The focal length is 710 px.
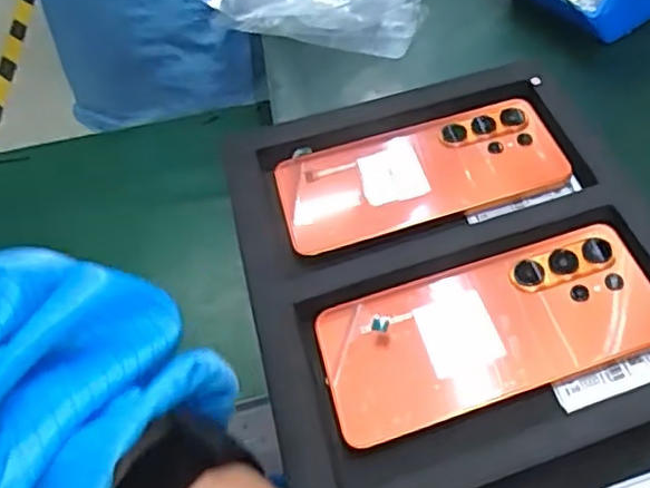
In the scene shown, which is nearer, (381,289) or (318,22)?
(381,289)

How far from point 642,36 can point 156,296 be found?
43.1 centimetres

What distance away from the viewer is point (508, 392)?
329mm

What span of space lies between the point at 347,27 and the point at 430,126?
15.4 centimetres

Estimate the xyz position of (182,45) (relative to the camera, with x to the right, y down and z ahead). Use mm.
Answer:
(-188, -271, 979)

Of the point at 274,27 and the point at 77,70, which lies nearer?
the point at 274,27

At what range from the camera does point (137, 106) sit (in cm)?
111.4

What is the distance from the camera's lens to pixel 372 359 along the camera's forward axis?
1.164 ft

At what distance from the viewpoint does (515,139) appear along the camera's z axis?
428 millimetres

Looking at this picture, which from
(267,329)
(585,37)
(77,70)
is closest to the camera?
(267,329)

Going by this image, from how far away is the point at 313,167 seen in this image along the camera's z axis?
17.37 inches

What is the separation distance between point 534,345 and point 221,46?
0.73 meters

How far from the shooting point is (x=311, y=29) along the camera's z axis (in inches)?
22.03

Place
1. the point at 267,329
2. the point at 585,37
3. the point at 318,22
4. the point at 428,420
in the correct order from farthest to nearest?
the point at 318,22 → the point at 585,37 → the point at 267,329 → the point at 428,420

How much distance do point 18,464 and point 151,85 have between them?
905mm

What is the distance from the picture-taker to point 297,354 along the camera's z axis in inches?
14.20

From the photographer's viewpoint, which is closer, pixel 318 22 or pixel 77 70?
pixel 318 22

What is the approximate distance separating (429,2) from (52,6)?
0.66 m

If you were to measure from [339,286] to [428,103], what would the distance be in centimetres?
14.7

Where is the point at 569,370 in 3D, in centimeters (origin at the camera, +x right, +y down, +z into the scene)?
(11.8, 6.1, 33.3)

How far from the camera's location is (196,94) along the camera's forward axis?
1.05 m

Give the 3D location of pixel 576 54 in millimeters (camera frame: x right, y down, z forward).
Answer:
(182, -138, 481)

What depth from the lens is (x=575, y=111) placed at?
0.43m
